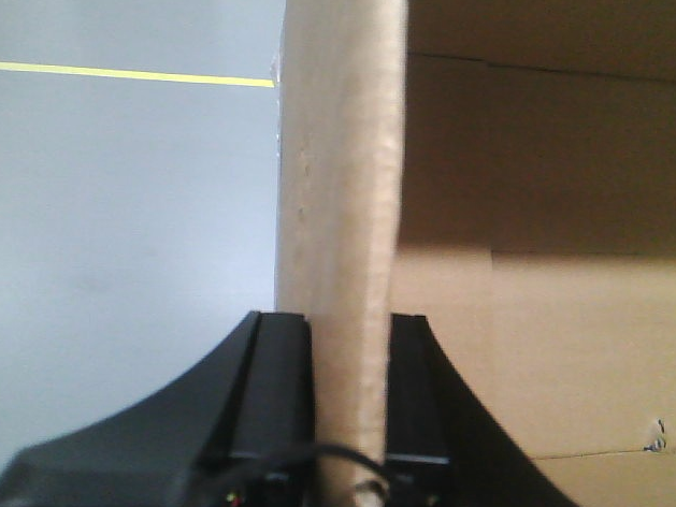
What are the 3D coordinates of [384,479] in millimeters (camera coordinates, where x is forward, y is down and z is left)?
(72, 30, -6)

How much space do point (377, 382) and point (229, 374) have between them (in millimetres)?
25

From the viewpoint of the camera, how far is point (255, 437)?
7.5cm

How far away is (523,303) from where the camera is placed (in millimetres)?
328

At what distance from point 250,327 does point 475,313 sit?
249mm

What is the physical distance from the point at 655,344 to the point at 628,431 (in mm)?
59

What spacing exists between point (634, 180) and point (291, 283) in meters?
0.320

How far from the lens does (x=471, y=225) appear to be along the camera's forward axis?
1.051 feet

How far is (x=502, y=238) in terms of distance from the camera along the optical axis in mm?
332

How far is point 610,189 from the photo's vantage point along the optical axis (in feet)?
1.185

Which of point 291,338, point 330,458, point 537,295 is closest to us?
point 330,458

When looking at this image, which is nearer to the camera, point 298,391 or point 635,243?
point 298,391

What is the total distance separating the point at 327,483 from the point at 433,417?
0.018 metres

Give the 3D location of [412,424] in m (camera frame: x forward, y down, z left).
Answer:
(0.078, 0.025, -0.011)

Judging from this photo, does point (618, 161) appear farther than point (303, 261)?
Yes

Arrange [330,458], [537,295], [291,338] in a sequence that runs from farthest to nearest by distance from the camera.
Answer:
[537,295], [291,338], [330,458]

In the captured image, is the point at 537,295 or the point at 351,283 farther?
the point at 537,295

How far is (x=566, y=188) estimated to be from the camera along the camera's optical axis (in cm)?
34.2

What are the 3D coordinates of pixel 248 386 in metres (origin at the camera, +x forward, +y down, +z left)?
(0.087, 0.021, 0.014)

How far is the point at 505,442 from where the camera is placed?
0.253 ft

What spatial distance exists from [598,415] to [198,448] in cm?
34.5

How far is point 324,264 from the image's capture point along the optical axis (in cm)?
10.0

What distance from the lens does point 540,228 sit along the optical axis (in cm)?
32.8
